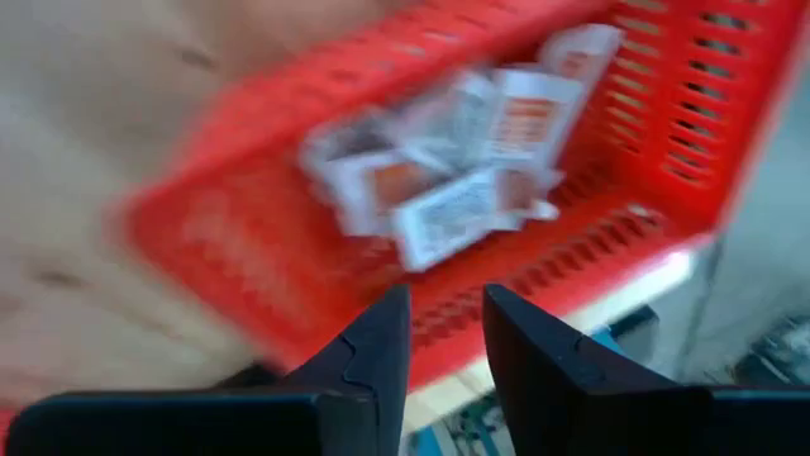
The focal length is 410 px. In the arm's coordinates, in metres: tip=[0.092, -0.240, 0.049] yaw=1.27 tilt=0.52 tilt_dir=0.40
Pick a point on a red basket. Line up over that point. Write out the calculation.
Red basket: at (266, 222)
Spot straight below the gripper: (393, 197)
Error right in the image: about -0.043 m
Error up in the image: about -0.007 m
Image right, in the arm's axes = (cos(yaw), sin(yaw)) = (cos(1.27), sin(1.27)) = (0.296, 0.955)
Image up, in the arm's axes = (-sin(yaw), cos(yaw)) = (-0.955, 0.296)
Move = error right * image right + error up * image up = -0.043 * (0.296, 0.955) + (-0.007) * (-0.955, 0.296) = (-0.006, -0.043) m
New position = tip + move = (0.092, -0.240) + (-0.006, -0.043) = (0.086, -0.283) m
Length of the move = sqrt((-0.006)^2 + (-0.043)^2) = 0.043 m
Already lined up (within 0.02 m)? 0.043 >= 0.02, so no
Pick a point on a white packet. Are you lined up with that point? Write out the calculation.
White packet: at (443, 221)
Spot straight below the gripper: (393, 197)
Error right in the image: about 0.018 m
Error up in the image: about -0.013 m
Image right, in the arm's axes = (cos(yaw), sin(yaw)) = (cos(1.27), sin(1.27)) = (0.296, 0.955)
Image up, in the arm's axes = (-sin(yaw), cos(yaw)) = (-0.955, 0.296)
Move = error right * image right + error up * image up = 0.018 * (0.296, 0.955) + (-0.013) * (-0.955, 0.296) = (0.018, 0.013) m
New position = tip + move = (0.092, -0.240) + (0.018, 0.013) = (0.110, -0.227) m
Length of the move = sqrt(0.018^2 + 0.013^2) = 0.022 m
Lined up (within 0.02 m)? 0.022 >= 0.02, so no
